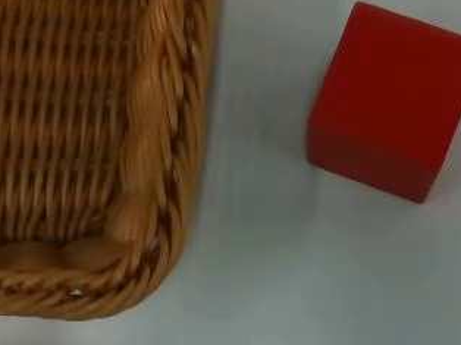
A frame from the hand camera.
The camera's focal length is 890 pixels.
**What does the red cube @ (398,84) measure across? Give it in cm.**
Roughly 4.8 centimetres.

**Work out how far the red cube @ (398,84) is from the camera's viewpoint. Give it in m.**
The depth is 0.309 metres.

